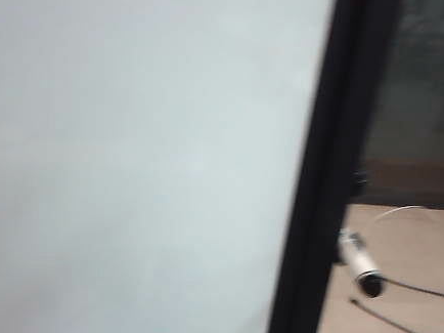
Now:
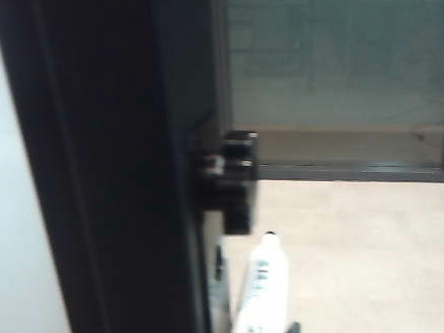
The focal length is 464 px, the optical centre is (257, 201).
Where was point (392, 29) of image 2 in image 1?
hidden
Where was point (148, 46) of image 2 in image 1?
[357, 144]
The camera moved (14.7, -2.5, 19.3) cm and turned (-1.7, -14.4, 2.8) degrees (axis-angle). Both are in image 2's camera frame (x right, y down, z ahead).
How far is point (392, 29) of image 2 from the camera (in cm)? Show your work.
Same point in image 1: hidden, so can't triangulate
Depth by eye ≈ 187.5 cm
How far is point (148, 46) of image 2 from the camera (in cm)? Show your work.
Same point in image 1: (357, 144)
Lens distortion: small
Without the rotation = (357, 144) rotated by (1.7, 14.4, -2.8) degrees = (486, 116)
Shift in x = 486 − 148 = 338 px
Pixels from centre = 486 − 257 = 229 px
Depth = (focal length × move right − pixels from centre × move ahead) / shift = (464 × 14.7 − 229 × 19.3) / 338 = (6820.8 − 4419.7) / 338 = 2401.1 / 338 = 7.1 cm
